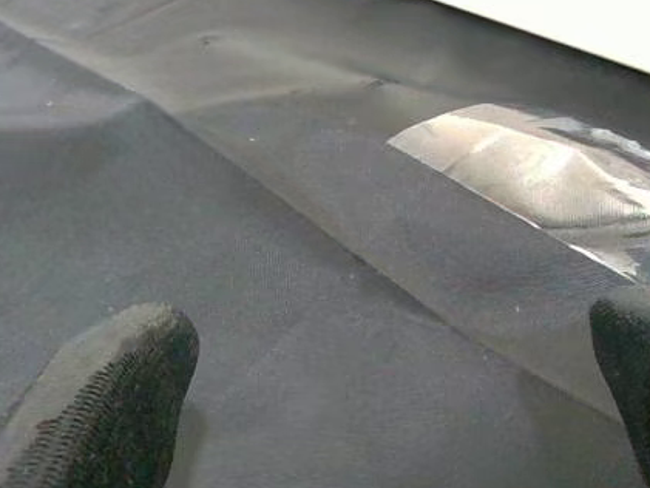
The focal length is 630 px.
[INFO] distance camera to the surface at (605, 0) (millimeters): 218
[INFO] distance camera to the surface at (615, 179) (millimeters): 170
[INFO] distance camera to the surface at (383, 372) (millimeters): 142
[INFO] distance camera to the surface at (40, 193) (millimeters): 214
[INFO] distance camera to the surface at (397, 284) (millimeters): 160
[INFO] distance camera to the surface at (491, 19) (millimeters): 260
